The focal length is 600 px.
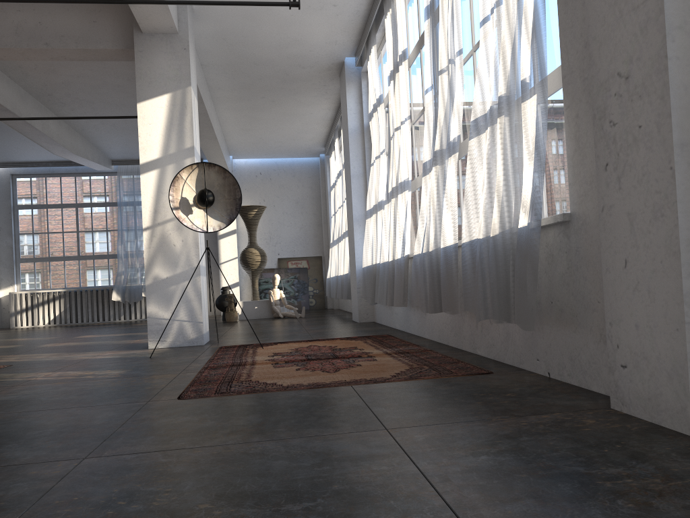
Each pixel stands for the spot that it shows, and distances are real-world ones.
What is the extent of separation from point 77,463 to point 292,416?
0.88 m

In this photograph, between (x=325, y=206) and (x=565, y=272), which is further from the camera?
(x=325, y=206)

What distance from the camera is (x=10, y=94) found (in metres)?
9.00

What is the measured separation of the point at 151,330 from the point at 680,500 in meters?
5.95

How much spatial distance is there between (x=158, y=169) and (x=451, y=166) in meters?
3.64

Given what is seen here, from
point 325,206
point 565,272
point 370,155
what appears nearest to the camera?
point 565,272

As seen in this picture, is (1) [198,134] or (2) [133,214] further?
(2) [133,214]

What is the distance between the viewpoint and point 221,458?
2029 millimetres

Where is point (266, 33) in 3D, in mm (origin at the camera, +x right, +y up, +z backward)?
(-1382, 3165, -7921)

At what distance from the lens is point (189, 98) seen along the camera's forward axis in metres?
6.64

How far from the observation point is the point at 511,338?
3.78 m

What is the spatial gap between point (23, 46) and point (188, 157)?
2.15 meters

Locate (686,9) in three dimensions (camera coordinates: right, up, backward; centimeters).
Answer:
(107, 89, -202)

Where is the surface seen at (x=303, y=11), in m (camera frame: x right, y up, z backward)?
(-0.83, 3.21, -7.37)

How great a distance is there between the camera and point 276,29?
7.82 m

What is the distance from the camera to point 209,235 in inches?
602

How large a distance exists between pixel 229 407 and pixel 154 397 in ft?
2.17

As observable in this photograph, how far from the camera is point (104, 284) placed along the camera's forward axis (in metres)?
14.8

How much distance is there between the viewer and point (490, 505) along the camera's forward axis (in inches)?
58.2

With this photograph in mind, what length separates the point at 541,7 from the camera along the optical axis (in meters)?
3.07

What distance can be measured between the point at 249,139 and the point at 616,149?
12.0 meters

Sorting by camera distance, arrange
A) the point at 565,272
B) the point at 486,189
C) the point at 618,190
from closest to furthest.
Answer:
the point at 618,190
the point at 565,272
the point at 486,189

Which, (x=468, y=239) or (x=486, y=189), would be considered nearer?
(x=486, y=189)
